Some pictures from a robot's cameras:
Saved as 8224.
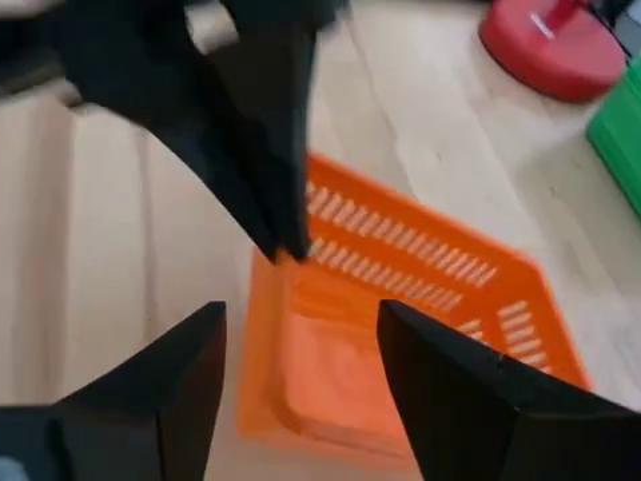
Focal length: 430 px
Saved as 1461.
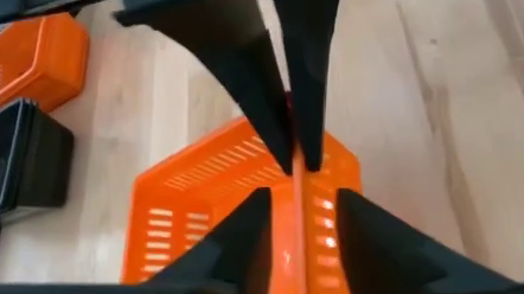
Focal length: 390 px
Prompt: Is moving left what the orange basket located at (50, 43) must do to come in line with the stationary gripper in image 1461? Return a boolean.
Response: false

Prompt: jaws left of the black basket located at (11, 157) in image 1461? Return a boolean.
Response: false

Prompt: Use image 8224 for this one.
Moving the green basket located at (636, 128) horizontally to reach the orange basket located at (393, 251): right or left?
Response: left

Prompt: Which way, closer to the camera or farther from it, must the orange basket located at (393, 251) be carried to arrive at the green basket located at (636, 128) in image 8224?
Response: farther

